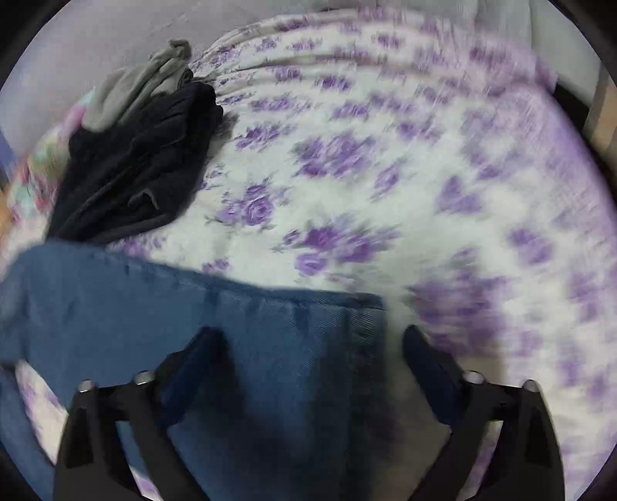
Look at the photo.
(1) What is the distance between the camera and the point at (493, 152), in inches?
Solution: Maybe 6.6 in.
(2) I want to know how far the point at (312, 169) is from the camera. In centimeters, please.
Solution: It's about 15.7 cm away.
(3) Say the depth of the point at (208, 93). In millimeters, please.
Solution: The camera is 186 mm from the point at (208, 93).
